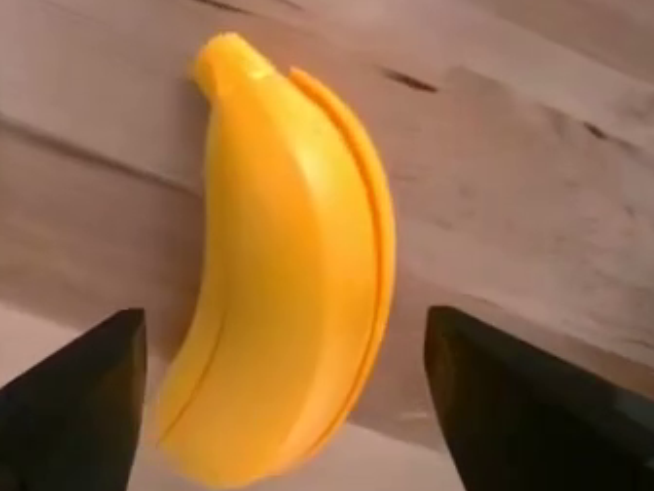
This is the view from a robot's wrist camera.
Depth to the yellow banana located at <285, 265>, please. (in cm) about 11.0 cm
Checking: how far is the pale wooden table located at <573, 166> from the point at <310, 336>? (in cm) about 6.7 cm
distance from camera to the pale wooden table located at <573, 166>? (in cm) about 13.8 cm
